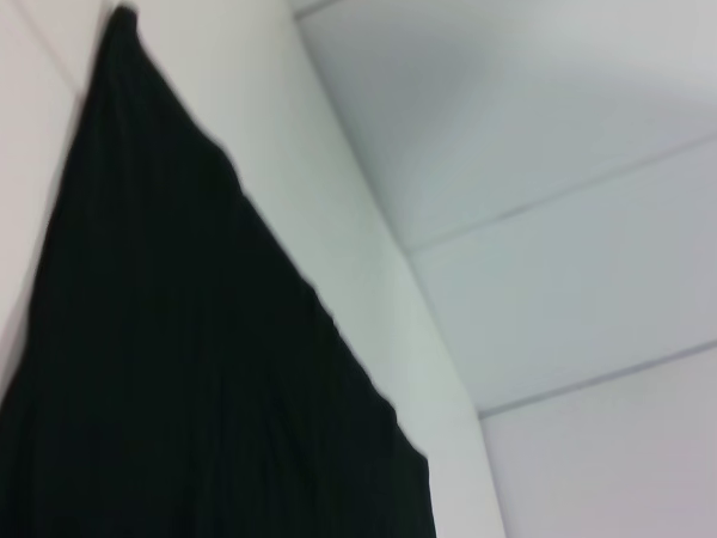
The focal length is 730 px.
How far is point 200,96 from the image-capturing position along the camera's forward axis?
48.9 centimetres

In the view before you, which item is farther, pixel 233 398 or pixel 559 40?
pixel 559 40

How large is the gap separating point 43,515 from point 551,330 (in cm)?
100.6

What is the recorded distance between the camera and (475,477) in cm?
100.9

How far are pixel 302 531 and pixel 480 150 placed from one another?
2.246 feet

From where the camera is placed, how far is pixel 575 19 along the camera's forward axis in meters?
0.880

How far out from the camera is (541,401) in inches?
47.40

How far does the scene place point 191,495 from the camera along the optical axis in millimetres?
299

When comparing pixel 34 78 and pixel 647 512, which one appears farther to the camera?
pixel 647 512

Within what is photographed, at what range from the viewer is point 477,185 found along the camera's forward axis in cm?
101.0

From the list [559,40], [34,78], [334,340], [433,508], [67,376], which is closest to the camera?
[67,376]

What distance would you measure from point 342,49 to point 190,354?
2.146 ft

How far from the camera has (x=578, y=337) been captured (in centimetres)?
114.7

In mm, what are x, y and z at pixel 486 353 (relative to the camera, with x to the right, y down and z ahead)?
(206, 136, 1174)

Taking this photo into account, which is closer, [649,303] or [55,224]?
[55,224]

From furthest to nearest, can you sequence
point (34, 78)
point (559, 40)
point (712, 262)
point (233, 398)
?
1. point (712, 262)
2. point (559, 40)
3. point (233, 398)
4. point (34, 78)

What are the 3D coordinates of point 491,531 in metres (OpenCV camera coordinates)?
(0.178, 0.352, 0.986)

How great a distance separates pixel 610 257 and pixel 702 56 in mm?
297

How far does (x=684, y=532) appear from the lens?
0.972 m

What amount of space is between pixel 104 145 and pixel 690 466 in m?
0.961

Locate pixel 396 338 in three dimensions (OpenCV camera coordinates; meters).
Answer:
(0.043, 0.080, 0.830)

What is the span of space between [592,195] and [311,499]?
721mm

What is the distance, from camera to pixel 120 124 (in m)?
0.356
